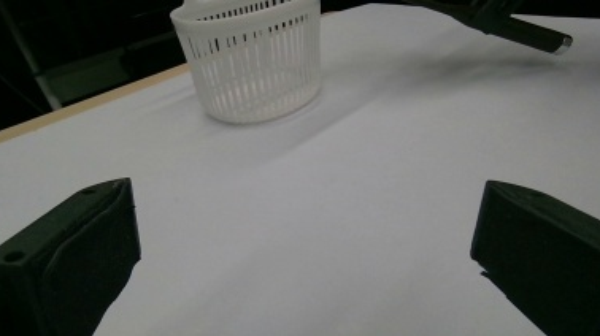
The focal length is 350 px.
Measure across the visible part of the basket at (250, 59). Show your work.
True size: about 12.4 cm
Edge pixels: (186, 61), (319, 61)
Size in the image = 319 - 186 = 133 px
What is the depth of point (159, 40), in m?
1.493
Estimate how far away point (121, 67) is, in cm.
151.8
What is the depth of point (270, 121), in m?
0.328
